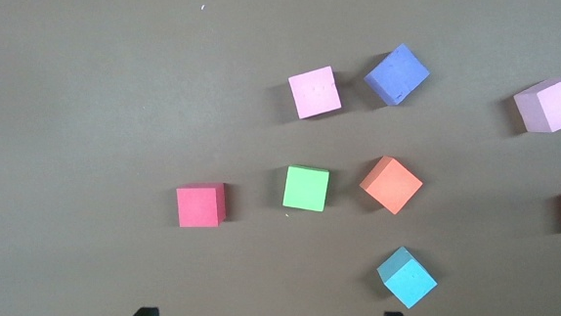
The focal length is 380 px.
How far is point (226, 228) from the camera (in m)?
0.632
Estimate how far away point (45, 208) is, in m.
0.632
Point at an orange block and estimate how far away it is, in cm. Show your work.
Location: (392, 184)
Endpoints: (378, 200), (405, 167)
Size in the image = sqrt((405 - 378)^2 + (200 - 167)^2) = 43 px
Real size: about 6.1 cm
Depth = focal length * real size / size in the image = 380 * 6.1 / 43 = 53.9 cm
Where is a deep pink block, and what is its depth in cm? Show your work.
Location: (200, 201)
Endpoints: (201, 184), (201, 226)
Size in the image = 226 - 184 = 42 px
Real size: about 6.4 cm
Depth = focal length * real size / size in the image = 380 * 6.4 / 42 = 57.9 cm
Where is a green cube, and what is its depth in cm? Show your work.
Location: (307, 183)
Endpoints: (303, 209), (309, 167)
Size in the image = sqrt((309 - 303)^2 + (209 - 167)^2) = 42 px
Real size: about 6.2 cm
Depth = focal length * real size / size in the image = 380 * 6.2 / 42 = 56.1 cm
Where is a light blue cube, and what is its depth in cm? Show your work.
Location: (405, 276)
Endpoints: (388, 258), (422, 296)
Size in the image = sqrt((422 - 388)^2 + (296 - 258)^2) = 51 px
Real size: about 7.7 cm
Depth = focal length * real size / size in the image = 380 * 7.7 / 51 = 57.4 cm
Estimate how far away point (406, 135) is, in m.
0.604
